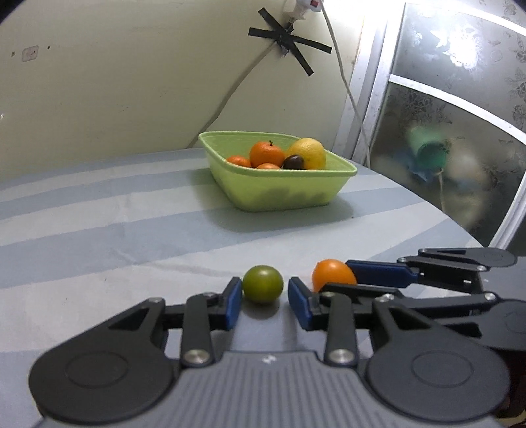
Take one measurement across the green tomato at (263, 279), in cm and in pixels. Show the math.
Physical size ~ 2.5 cm
Endpoints: (263, 265), (263, 304)
Apparent size = 304 - 265 = 39 px
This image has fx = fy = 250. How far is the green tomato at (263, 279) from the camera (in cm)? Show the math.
Depth = focal length * physical size / apparent size = 250 * 2.5 / 39 = 16.0 cm
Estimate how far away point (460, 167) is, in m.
0.444
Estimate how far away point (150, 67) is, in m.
0.315
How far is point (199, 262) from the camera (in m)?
0.182
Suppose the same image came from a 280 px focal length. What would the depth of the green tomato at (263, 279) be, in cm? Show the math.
Depth = focal length * physical size / apparent size = 280 * 2.5 / 39 = 17.9 cm
